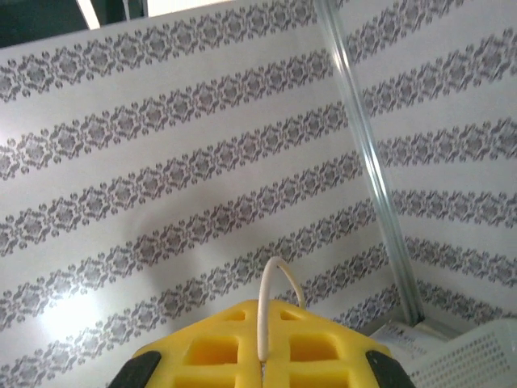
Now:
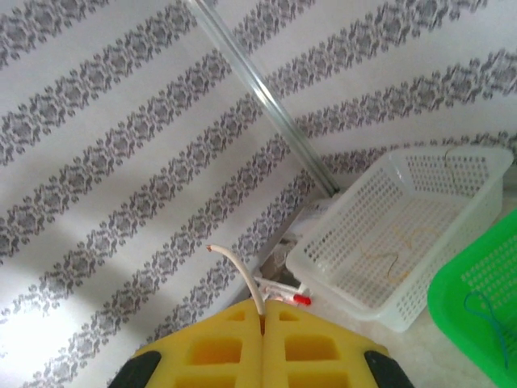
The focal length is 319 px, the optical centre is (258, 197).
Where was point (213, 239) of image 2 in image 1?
hidden
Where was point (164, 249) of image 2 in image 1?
hidden
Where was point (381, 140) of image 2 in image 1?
[499, 301]
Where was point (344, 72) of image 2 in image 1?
[485, 226]
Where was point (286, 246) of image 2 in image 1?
hidden
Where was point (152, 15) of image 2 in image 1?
[313, 109]
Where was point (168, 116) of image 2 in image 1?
[294, 198]
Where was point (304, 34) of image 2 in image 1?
[455, 177]
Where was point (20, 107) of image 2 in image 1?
[183, 155]
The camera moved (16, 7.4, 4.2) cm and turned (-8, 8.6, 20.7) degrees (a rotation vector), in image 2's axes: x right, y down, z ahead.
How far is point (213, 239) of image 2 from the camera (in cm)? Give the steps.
Same point in image 1: hidden, so can't triangulate
Estimated depth ≈ 81.4 cm
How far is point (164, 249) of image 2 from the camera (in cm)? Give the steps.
Same point in image 1: hidden, so can't triangulate
Estimated depth ≈ 75.6 cm
